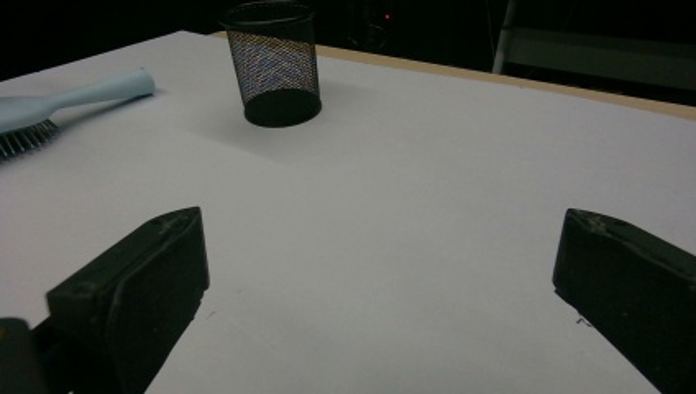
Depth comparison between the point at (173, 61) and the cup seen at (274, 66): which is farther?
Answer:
The point at (173, 61).
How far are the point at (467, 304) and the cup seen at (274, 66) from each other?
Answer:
0.251 m.
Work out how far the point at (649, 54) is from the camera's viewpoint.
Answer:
1.298 m.
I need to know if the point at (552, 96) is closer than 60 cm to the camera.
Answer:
Yes.
